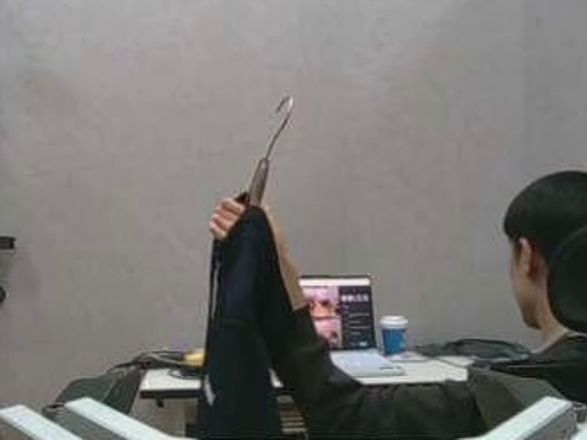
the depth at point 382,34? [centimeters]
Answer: Roughly 230.2 cm
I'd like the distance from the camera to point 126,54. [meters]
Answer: Roughly 2.195 m
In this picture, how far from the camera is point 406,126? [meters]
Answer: Roughly 2.300 m
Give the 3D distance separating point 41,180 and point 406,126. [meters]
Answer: Roughly 1.185 m
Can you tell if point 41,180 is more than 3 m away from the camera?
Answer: No
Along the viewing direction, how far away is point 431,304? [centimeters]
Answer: Roughly 228.5 cm
